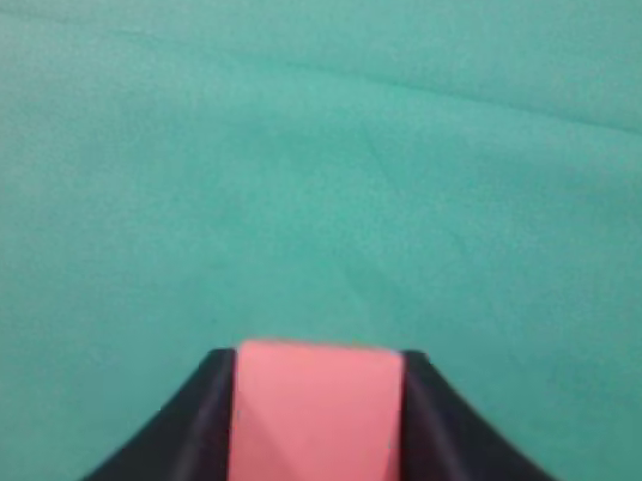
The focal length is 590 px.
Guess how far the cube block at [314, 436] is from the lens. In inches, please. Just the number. 4.0
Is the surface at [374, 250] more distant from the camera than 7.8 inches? No.
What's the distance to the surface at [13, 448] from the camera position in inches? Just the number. 5.6
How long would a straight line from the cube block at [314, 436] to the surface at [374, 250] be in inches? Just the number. 2.3
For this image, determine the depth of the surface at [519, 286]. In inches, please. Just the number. 5.7
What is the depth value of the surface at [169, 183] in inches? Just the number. 5.9
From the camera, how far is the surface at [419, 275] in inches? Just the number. 5.8
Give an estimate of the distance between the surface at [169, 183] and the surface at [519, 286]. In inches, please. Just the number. 3.6
